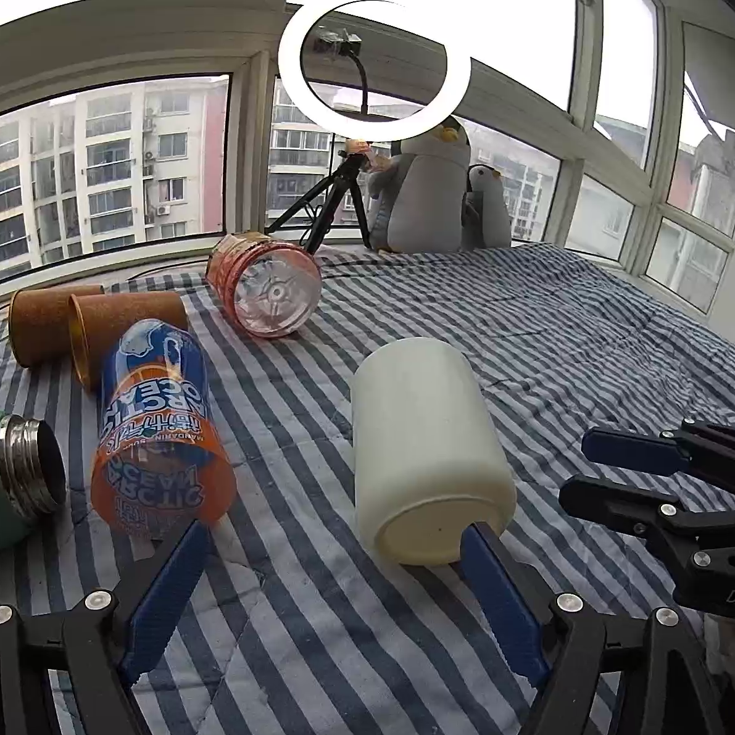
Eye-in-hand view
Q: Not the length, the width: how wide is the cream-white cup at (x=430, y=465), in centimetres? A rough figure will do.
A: 6 centimetres
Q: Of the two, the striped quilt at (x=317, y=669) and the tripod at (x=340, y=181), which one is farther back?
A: the tripod
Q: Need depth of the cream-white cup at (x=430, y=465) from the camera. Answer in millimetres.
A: 136 millimetres
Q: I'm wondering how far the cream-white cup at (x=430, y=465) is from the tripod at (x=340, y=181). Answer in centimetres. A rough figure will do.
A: 50 centimetres
